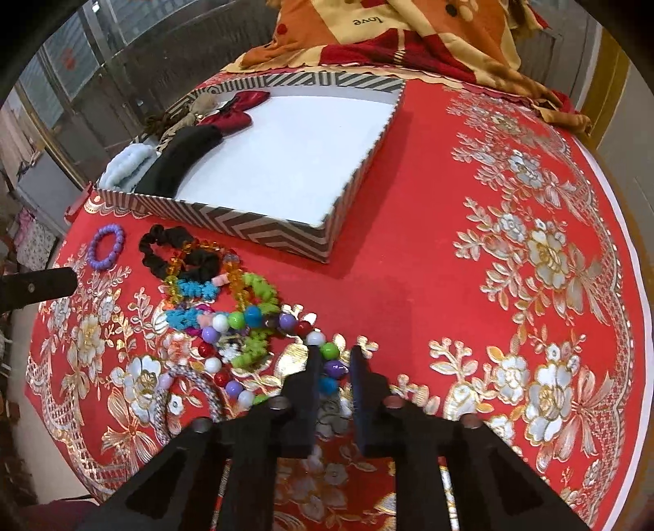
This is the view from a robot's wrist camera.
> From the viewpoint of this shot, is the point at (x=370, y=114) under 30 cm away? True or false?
true
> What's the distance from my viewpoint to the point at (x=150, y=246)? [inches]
The estimated depth of the point at (x=150, y=246) from the camera is 6.9 in.
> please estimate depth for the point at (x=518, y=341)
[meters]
The camera is separated from the point at (x=518, y=341) by 0.120 m.
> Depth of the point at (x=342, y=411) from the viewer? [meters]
Seen from the camera, the point at (x=342, y=411) lies at a depth of 0.119 m.
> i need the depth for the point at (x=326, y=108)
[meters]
The point at (x=326, y=108) has a depth from the camera of 0.229 m.
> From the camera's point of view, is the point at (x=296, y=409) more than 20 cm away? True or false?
false
